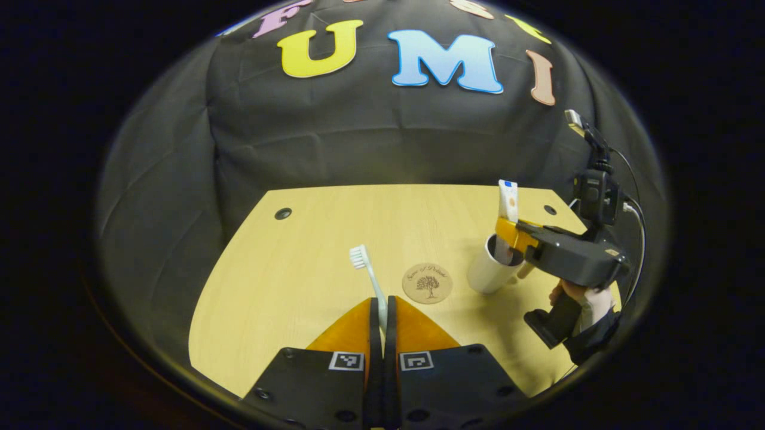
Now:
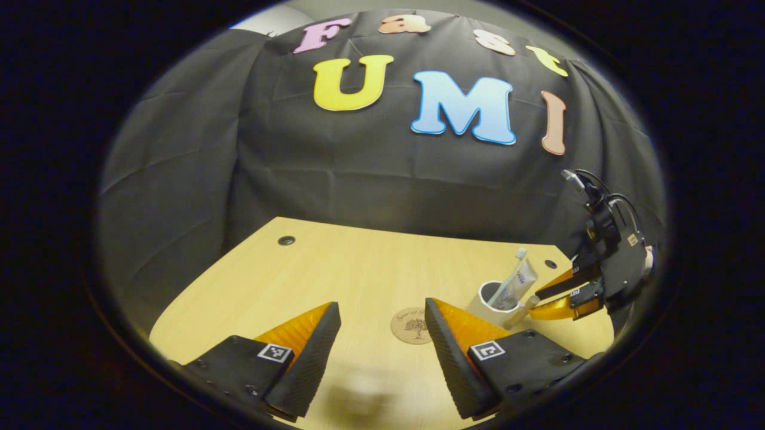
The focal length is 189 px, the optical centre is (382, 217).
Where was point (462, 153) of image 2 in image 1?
[449, 102]
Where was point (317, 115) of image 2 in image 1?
[290, 84]
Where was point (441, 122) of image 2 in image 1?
[423, 74]
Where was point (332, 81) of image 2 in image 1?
[300, 52]
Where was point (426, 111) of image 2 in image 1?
[406, 65]
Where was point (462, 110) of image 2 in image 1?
[444, 62]
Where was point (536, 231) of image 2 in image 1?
[531, 178]
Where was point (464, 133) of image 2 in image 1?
[448, 83]
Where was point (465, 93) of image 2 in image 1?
[445, 48]
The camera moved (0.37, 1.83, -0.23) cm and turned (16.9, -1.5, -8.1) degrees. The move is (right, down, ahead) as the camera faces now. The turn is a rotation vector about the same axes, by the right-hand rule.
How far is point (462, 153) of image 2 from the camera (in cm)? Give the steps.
In image 1: (449, 102)
Lens distortion: too large to triangulate
Depth ≈ 67.6 cm
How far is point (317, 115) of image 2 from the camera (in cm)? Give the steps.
In image 1: (290, 84)
Lens distortion: too large to triangulate
Depth ≈ 68.8 cm
